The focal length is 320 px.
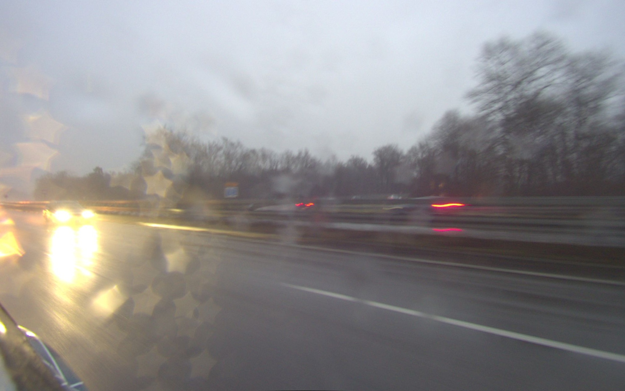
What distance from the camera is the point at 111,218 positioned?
24.3m

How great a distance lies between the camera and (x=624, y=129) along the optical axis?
29.0m

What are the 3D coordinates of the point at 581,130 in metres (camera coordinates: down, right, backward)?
(-6.76, 29.71, -35.26)

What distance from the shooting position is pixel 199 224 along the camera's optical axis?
1665cm

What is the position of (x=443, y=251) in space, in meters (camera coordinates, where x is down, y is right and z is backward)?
(1.41, 3.49, -8.35)

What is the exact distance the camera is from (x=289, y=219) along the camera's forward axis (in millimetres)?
12886

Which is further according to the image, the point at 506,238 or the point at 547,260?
the point at 506,238

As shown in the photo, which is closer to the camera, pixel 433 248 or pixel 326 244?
pixel 433 248

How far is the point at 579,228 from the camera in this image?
7223 millimetres

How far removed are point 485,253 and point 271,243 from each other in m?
6.28

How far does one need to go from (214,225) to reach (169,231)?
211cm

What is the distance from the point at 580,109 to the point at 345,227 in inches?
1305

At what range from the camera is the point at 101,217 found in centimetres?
2548

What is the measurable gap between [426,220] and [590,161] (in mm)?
34311

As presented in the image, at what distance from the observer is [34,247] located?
1023 centimetres

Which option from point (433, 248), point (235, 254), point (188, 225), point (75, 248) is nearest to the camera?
point (433, 248)

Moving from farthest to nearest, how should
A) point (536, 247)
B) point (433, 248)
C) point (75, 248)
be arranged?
1. point (75, 248)
2. point (433, 248)
3. point (536, 247)

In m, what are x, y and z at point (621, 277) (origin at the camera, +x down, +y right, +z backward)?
(1.50, 5.88, -6.07)

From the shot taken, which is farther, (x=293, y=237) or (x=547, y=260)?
(x=293, y=237)

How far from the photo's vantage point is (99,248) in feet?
33.6

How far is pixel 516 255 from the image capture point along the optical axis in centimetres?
734

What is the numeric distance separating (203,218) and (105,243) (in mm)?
6916

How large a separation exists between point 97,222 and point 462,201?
23.3m
